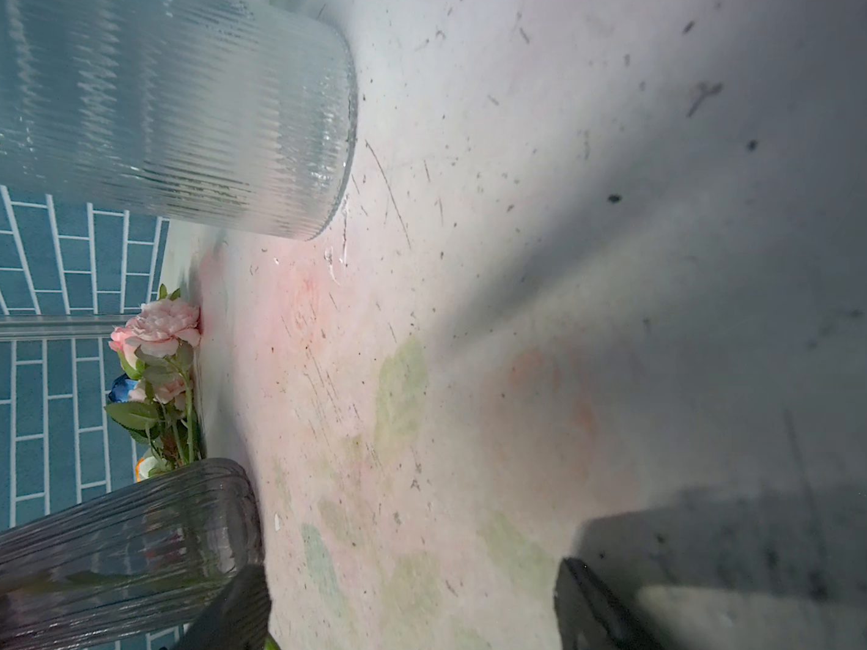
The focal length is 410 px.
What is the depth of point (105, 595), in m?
0.26
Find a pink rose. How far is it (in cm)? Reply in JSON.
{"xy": [165, 323], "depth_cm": 41.8}
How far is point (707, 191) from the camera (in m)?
0.07
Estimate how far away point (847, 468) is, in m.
0.06
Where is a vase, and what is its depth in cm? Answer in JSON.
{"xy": [112, 570], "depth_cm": 26.5}
